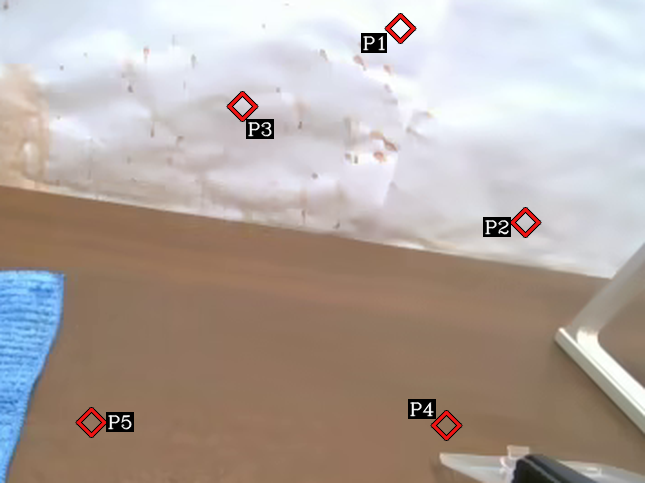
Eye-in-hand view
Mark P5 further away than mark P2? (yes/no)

no

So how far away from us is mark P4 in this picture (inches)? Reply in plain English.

The distance from the camera to mark P4 is 16.4 inches.

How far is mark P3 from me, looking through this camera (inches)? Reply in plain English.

Mark P3 appears at a camera distance of 23.0 inches.

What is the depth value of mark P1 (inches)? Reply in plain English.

The camera is separated from mark P1 by 23.5 inches.

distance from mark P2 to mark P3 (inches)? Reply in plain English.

Measured in 3D, the distance from mark P2 to mark P3 is 13.9 inches.

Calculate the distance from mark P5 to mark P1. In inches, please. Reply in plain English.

The Euclidean distance from mark P5 to mark P1 measures 18.2 inches.

